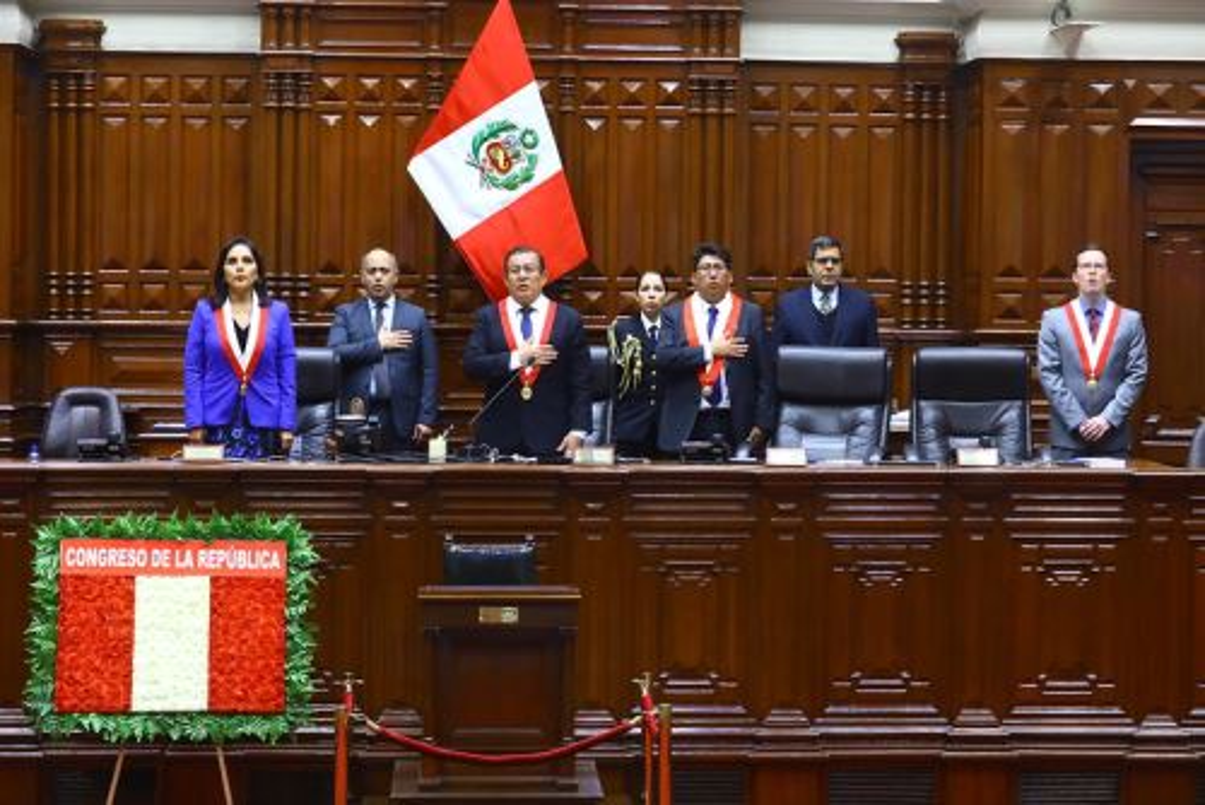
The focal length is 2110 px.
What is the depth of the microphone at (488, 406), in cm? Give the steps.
Edge pixels: (512, 373), (490, 460)
True size across the line of sight ≈ 36.7 cm
Size in pixels = √((512 − 490)² + (460 − 373)²) = 90 px
Distance = focal length × true size ÷ size in pixels = 2110 × 36.7 ÷ 90 = 860.4 cm
